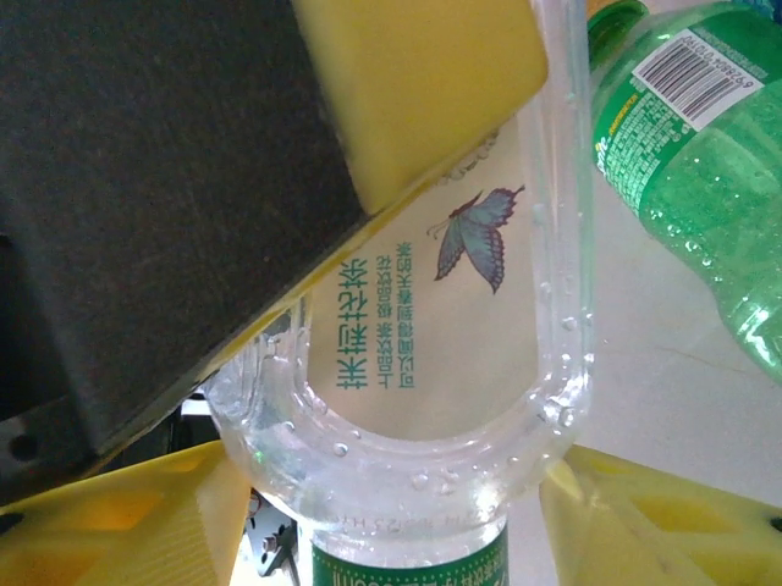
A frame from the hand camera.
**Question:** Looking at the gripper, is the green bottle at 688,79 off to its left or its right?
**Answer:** Right.

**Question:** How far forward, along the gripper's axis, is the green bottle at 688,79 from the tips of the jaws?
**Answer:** ~7.5 cm.

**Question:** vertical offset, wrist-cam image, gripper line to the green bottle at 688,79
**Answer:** Up by 6.6 cm.

